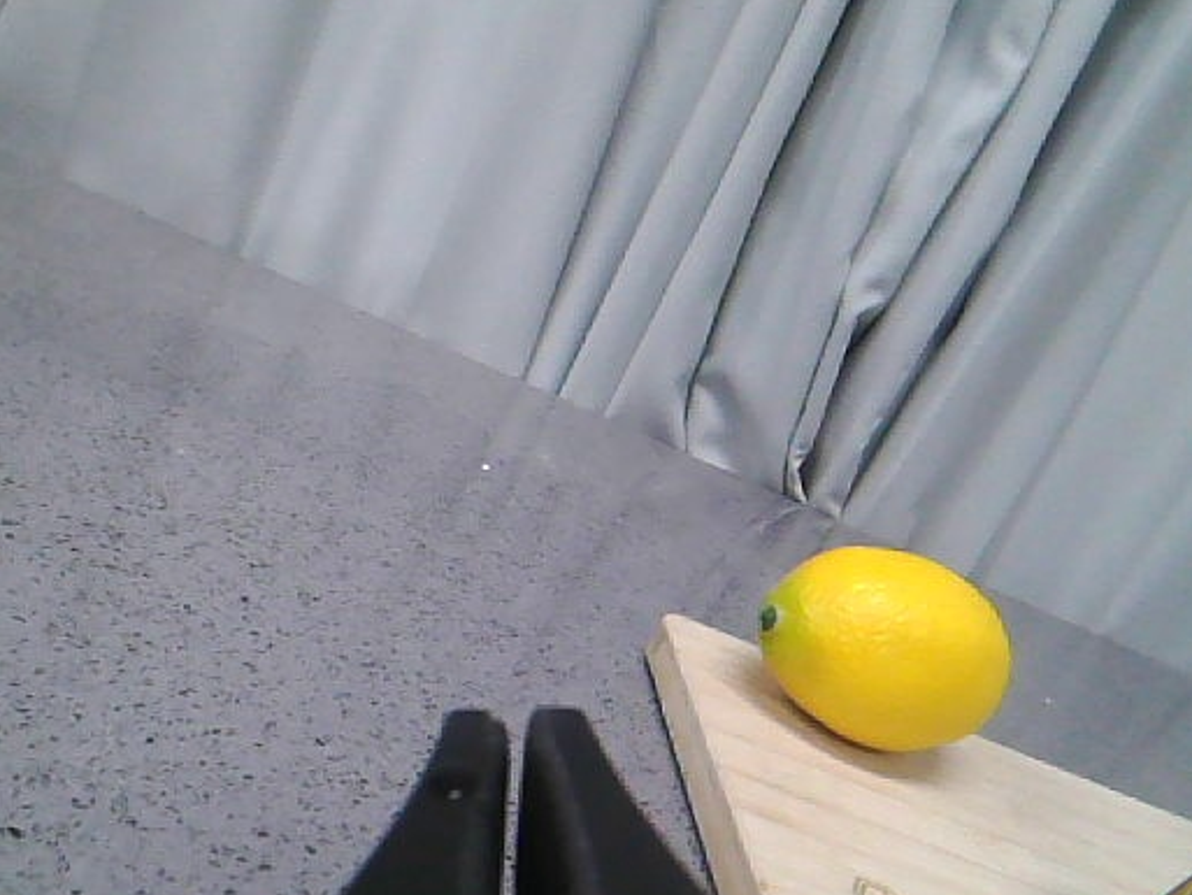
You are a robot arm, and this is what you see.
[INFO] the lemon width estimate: 82 mm
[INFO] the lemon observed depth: 357 mm
